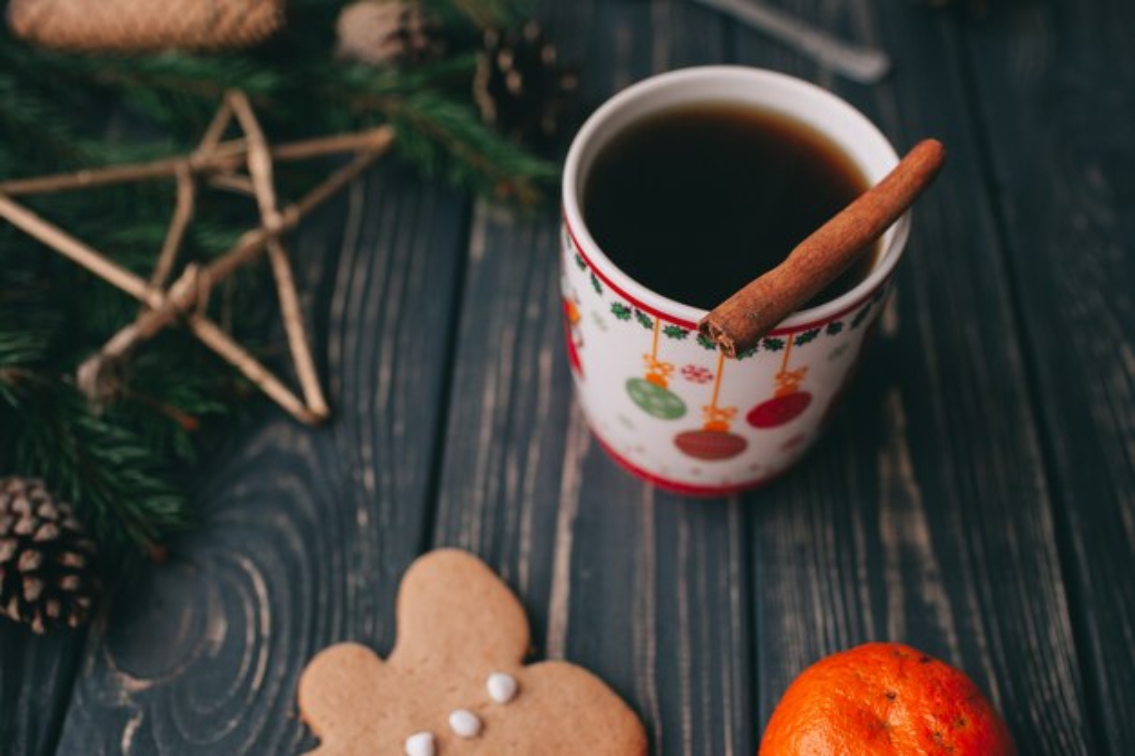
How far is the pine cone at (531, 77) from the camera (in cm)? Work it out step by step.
Edges: (531, 20), (532, 146)
True size ≈ 3.7 cm
Apparent size = √((532 − 531)² + (146 − 20)²) = 126 px
Focal length ≈ 1590 px
Depth = focal length × true size ÷ apparent size = 1590 × 3.7 ÷ 126 = 46.7 cm
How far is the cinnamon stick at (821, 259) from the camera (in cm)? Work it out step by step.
Edges: (711, 342), (945, 151)
True size ≈ 6.7 cm
Apparent size = √((945 − 711)² + (342 − 151)²) = 302 px
Depth = focal length × true size ÷ apparent size = 1590 × 6.7 ÷ 302 = 35.3 cm
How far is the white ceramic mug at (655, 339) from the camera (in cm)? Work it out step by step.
Edges: (724, 64), (724, 494)
True size ≈ 10.4 cm
Apparent size = 494 − 64 = 430 px
Depth = focal length × true size ÷ apparent size = 1590 × 10.4 ÷ 430 = 38.5 cm
